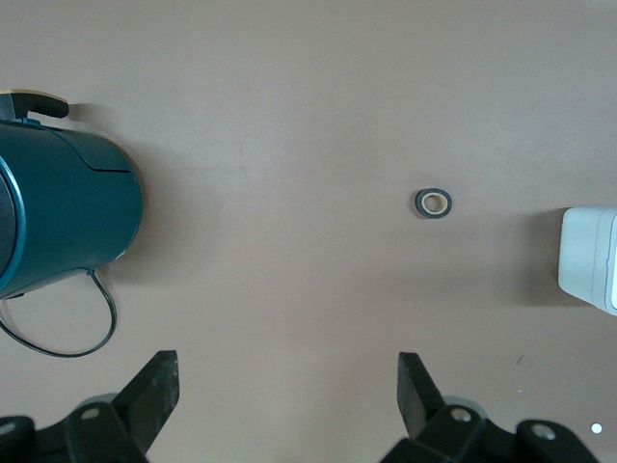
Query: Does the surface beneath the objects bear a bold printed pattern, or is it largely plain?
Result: The surface is largely plain, with only faint marks and shadows.
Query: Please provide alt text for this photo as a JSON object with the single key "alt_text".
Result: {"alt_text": "A robot gripper's two black fingers above a pale surface holding a teal object with a handle, a small ring and a partly visible white object."}
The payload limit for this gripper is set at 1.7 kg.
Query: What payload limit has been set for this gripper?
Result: The payload limit has been set at 1.7 kg.
Query: in gripper frame, up/down to the large dark teal cylinder at column 57, row 212 (centimeters)? Answer in JSON. Use signs: + is up.
Result: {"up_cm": 6.5}
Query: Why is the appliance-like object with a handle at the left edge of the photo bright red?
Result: The object at the left edge is not red; its body is dark teal.
Query: Relative to my fingertips, how far to the side is the large dark teal cylinder at column 57, row 212 (centimeters)? Answer in JSON. Positive means right.
Result: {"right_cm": -28.4}
Query: How far does the arm still need to advance before the fingertips are even with the large dark teal cylinder at column 57, row 212 (centimeters)? Answer in JSON.
Result: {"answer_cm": 27.0}
